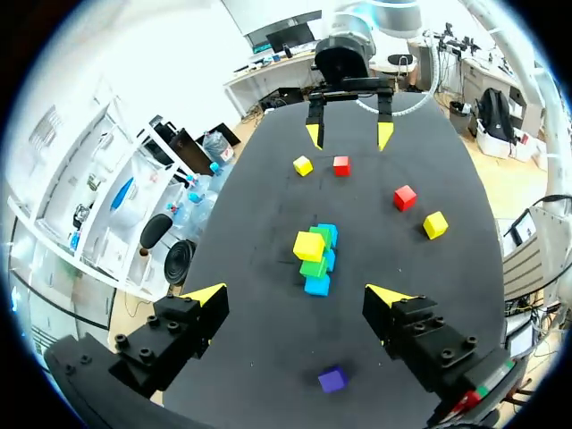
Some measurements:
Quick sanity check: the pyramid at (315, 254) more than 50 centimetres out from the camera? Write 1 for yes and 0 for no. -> 0
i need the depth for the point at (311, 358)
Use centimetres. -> 23.1 centimetres
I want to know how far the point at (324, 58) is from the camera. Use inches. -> 7.1 inches
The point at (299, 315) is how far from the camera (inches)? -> 10.9 inches
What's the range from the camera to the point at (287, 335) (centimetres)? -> 26.4 centimetres
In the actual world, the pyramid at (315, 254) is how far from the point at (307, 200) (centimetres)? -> 18.1 centimetres
